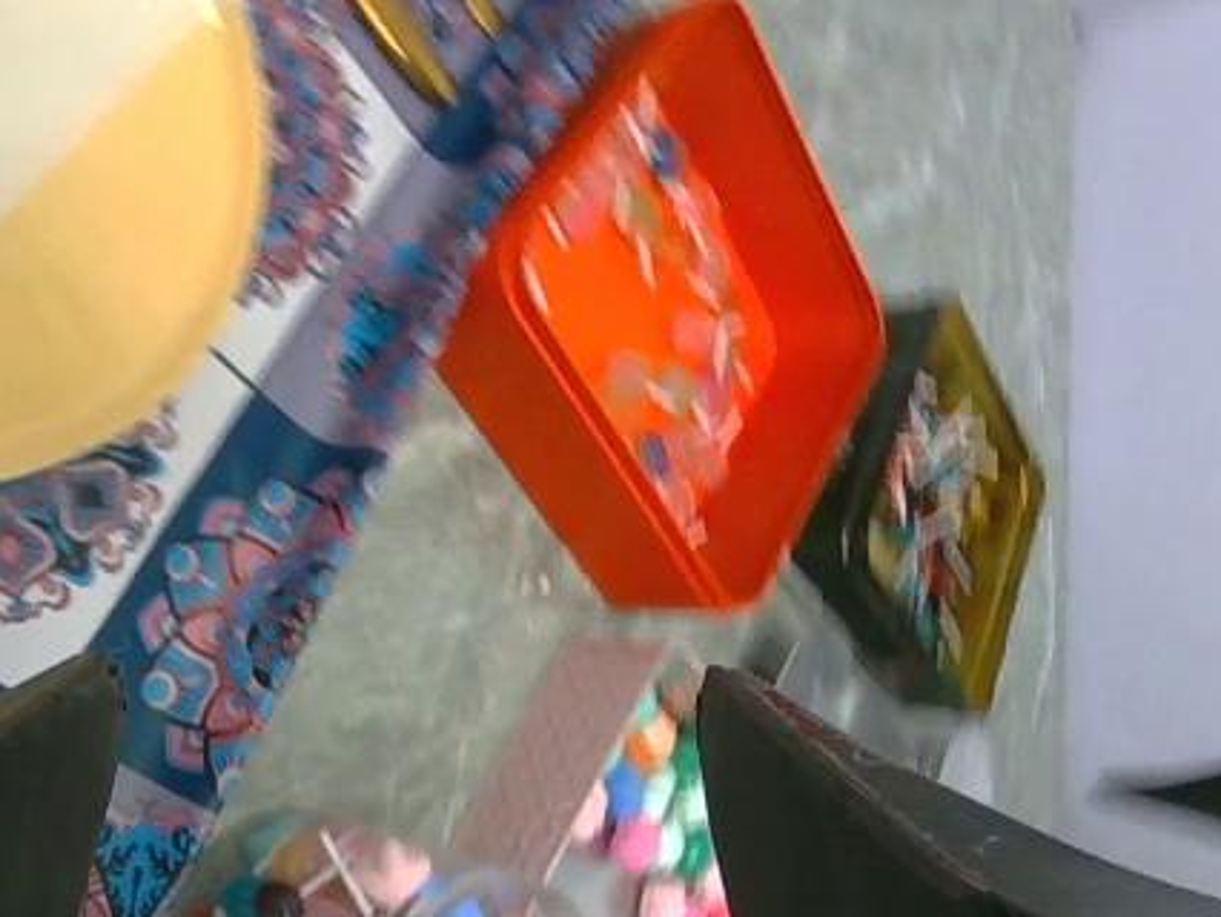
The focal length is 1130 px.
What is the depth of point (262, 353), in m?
0.35
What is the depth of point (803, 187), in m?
0.48
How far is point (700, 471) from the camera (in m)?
0.50
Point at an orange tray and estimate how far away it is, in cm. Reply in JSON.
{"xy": [543, 328], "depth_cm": 35.9}
